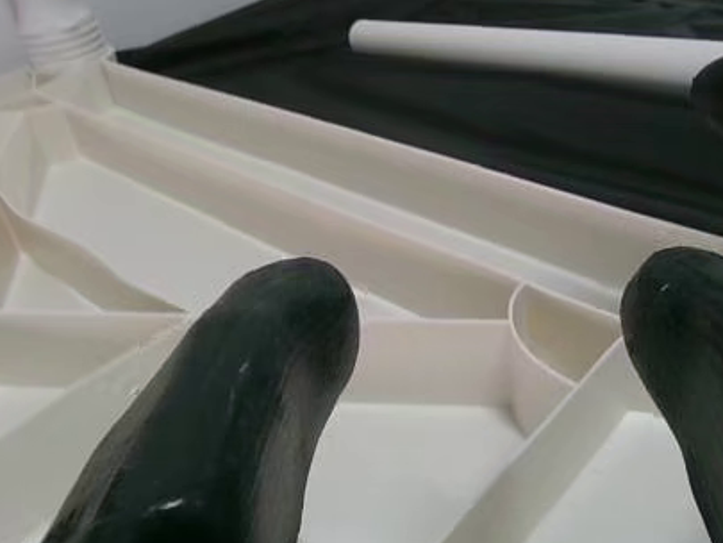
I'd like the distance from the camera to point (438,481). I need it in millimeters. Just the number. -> 184
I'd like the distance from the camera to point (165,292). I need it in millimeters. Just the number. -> 270
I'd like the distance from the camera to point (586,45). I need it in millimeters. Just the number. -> 402
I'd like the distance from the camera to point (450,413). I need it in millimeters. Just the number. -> 205
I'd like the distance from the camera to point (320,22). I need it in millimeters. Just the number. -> 538
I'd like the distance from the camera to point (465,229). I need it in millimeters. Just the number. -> 288
